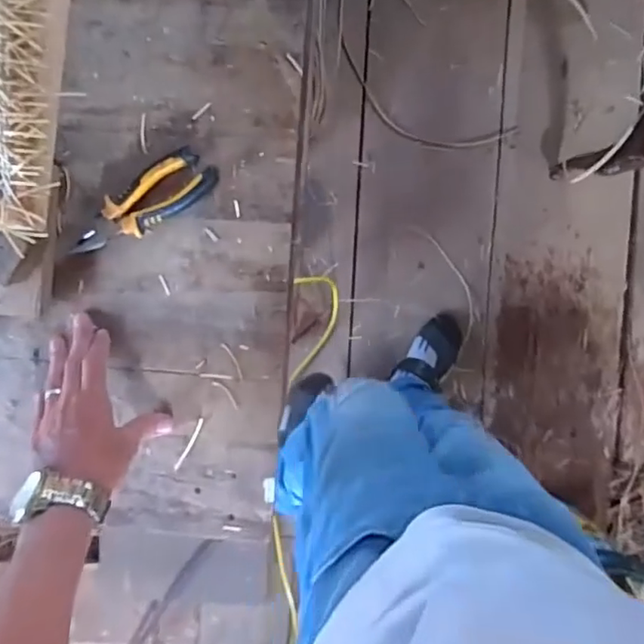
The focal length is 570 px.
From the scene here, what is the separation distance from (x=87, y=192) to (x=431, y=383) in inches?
37.91

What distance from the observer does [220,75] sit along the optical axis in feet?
1.75

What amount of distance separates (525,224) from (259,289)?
0.92 metres

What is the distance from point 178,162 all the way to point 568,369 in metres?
1.16

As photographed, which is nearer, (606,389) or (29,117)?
(29,117)

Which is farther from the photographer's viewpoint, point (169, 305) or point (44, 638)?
point (169, 305)

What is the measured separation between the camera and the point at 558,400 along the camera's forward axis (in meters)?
1.42

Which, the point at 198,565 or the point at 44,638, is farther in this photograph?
the point at 198,565

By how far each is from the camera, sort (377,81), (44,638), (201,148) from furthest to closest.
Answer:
(377,81), (201,148), (44,638)

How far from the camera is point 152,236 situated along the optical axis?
57.1 centimetres

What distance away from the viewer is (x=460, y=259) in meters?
1.34

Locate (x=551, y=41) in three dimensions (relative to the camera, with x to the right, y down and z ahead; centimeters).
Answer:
(51.4, -63.1, 120.5)

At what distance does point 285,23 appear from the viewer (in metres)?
0.52

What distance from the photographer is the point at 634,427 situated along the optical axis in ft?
4.74

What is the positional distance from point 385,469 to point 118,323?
33.4 cm

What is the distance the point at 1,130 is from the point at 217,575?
4.198 feet

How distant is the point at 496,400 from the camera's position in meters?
1.40

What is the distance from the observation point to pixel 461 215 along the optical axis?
1.32m

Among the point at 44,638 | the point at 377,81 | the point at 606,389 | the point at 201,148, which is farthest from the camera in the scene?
the point at 606,389

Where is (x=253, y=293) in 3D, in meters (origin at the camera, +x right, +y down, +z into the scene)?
(-0.071, -0.033, 0.579)

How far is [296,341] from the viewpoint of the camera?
52.32 inches

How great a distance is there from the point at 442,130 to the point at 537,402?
0.68m

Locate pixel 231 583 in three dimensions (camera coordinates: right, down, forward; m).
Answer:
(-0.221, 0.609, 1.471)
